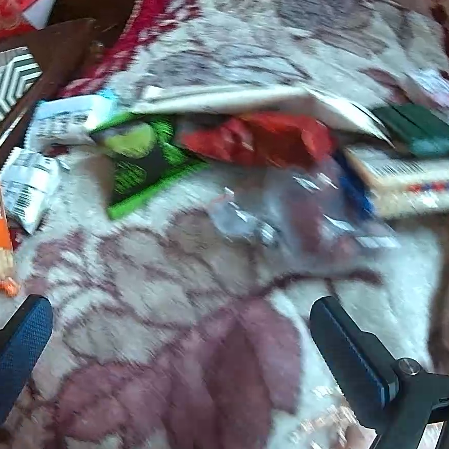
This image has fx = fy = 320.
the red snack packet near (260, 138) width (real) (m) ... 0.028
